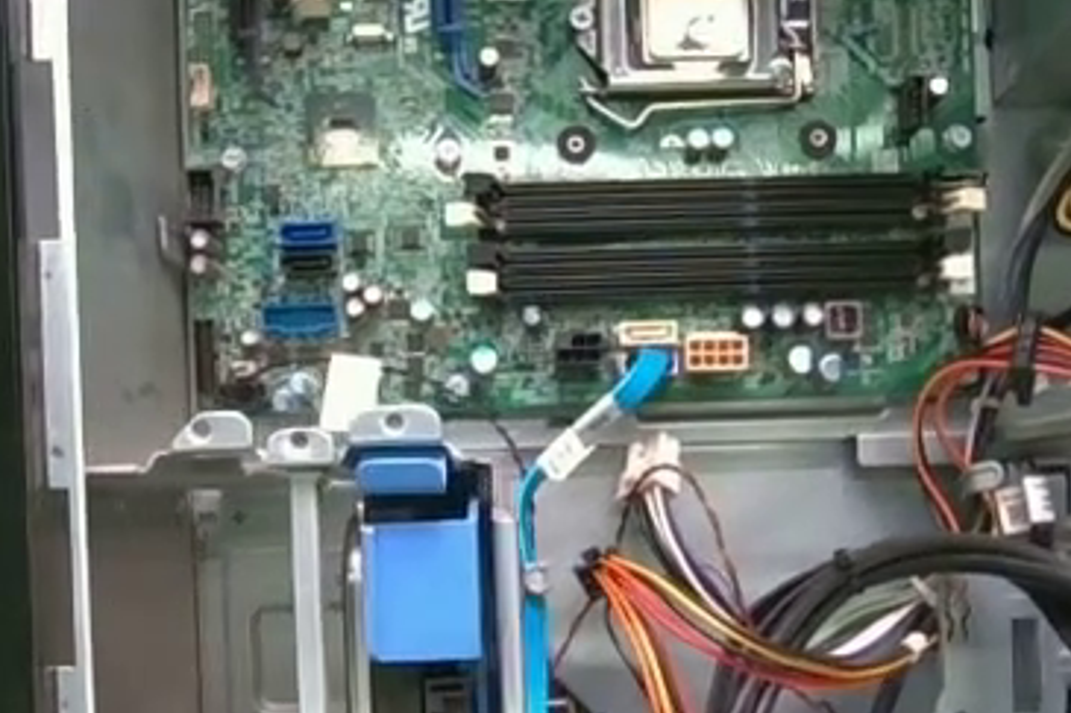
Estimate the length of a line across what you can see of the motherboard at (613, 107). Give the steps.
Physical size ≈ 24.8 cm
Opposite edges: (186, 107), (975, 107)
Apparent size = 975 − 186 = 789 px
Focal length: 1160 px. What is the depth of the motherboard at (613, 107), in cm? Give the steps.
Distance from the camera = focal length × physical size / apparent size = 1160 × 24.8 / 789 = 36.5 cm
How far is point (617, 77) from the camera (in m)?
0.36
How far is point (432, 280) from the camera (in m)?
0.36
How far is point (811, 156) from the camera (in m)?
0.36
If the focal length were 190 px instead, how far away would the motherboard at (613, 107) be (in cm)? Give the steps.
Distance from the camera = focal length × physical size / apparent size = 190 × 24.8 / 789 = 6.0 cm
